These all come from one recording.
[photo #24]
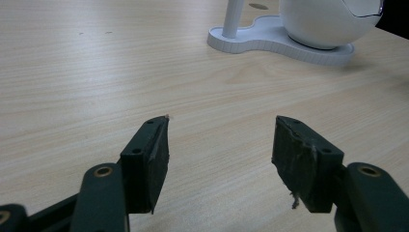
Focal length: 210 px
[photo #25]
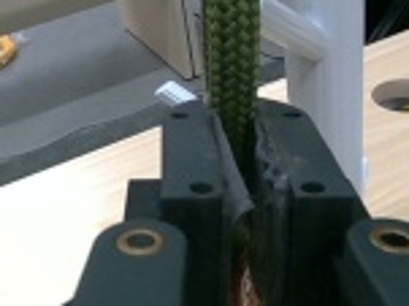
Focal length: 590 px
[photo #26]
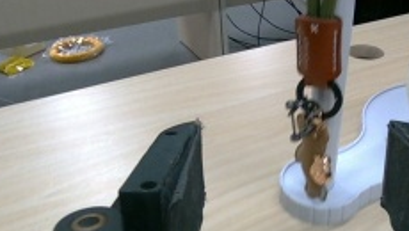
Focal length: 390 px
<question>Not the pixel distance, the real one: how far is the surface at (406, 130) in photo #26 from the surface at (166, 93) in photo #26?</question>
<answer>Roughly 0.346 m.</answer>
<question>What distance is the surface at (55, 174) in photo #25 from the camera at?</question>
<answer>About 0.441 m.</answer>
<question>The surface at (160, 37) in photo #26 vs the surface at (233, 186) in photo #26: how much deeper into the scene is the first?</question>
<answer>Roughly 2.097 m farther from the camera.</answer>
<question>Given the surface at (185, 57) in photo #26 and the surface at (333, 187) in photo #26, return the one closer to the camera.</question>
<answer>The surface at (333, 187) in photo #26.</answer>
